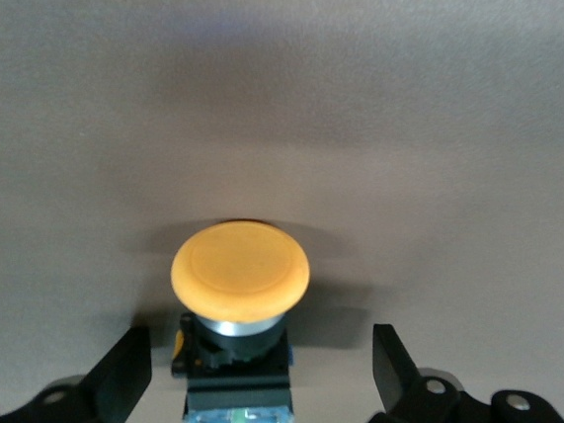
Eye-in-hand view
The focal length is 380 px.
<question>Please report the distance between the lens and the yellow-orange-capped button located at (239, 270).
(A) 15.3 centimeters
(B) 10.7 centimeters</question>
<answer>B</answer>
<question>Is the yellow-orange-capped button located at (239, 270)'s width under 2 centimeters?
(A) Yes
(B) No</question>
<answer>B</answer>
